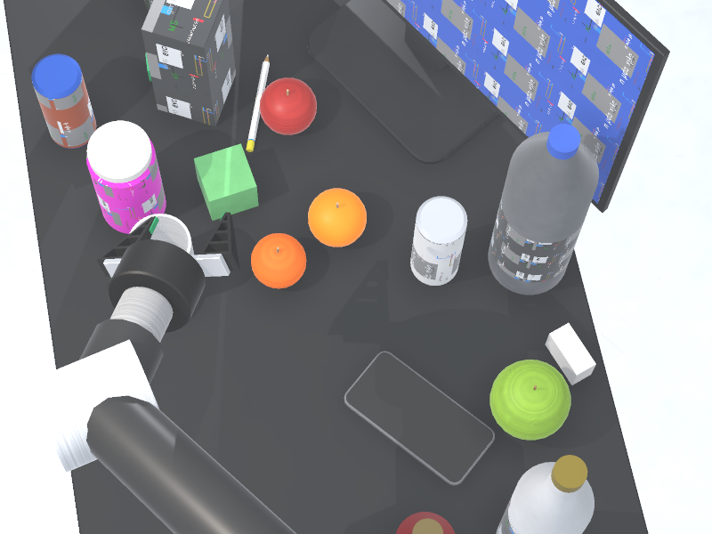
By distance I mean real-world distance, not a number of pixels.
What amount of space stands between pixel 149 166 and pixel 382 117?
0.301m

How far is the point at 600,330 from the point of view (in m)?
2.620

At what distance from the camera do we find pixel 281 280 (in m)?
1.836

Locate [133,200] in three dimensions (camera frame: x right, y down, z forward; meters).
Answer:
(-0.234, -0.070, 1.804)

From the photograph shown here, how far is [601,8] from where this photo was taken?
1.529 m

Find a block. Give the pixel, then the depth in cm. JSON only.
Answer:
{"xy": [226, 182], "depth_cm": 185.9}

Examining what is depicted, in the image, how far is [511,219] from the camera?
67.86 inches

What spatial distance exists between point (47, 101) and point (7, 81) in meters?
0.973

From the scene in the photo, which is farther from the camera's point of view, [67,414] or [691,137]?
[691,137]

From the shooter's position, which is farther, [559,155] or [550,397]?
[550,397]

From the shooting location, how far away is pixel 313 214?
1.854 m

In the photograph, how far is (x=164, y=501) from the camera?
130.9 cm

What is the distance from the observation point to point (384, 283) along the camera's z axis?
187.9 centimetres

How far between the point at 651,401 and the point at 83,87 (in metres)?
1.122

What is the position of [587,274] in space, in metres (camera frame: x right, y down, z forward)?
(0.359, 0.012, 2.652)

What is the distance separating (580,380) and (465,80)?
0.351 metres

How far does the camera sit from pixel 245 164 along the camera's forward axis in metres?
1.867

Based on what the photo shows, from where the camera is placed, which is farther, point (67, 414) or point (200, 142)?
point (200, 142)

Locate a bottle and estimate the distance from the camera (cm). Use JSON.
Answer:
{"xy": [542, 210], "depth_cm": 165.9}
